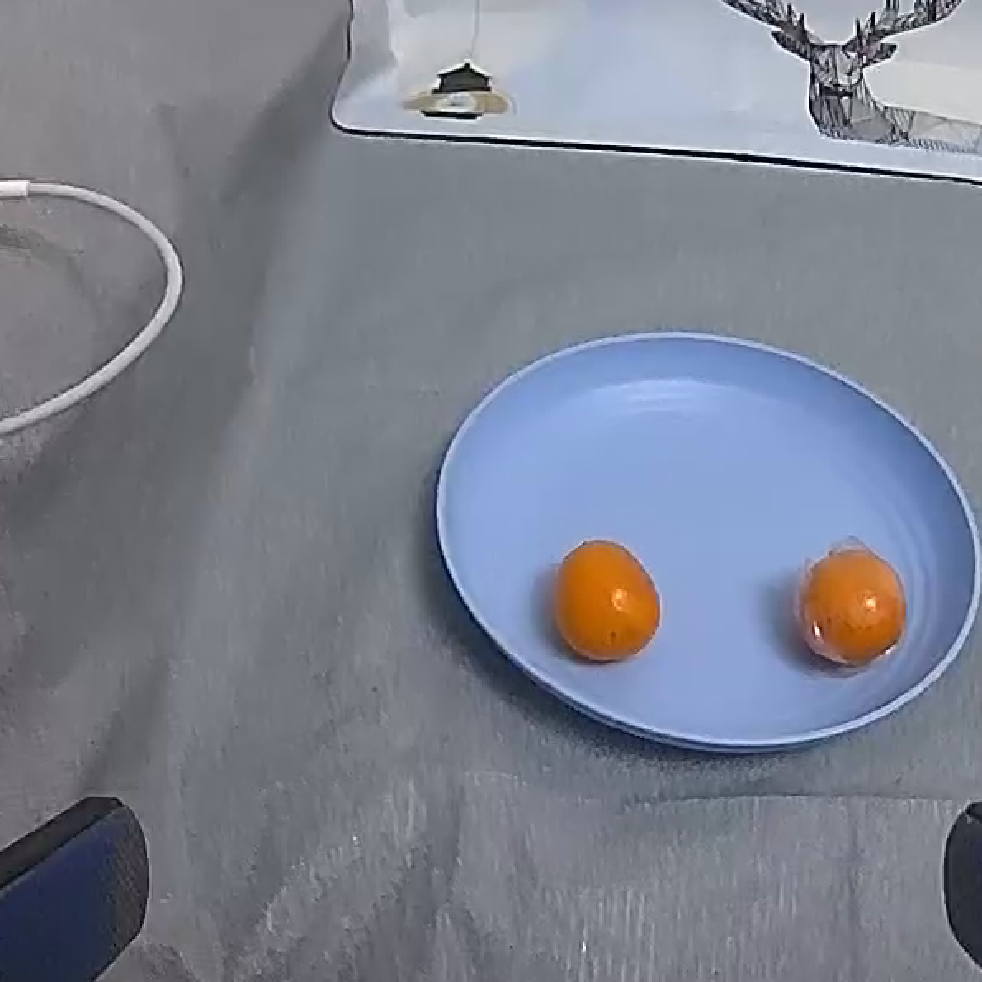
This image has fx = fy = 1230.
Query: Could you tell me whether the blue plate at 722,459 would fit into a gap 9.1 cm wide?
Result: no
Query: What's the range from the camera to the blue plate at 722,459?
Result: 47.5 cm
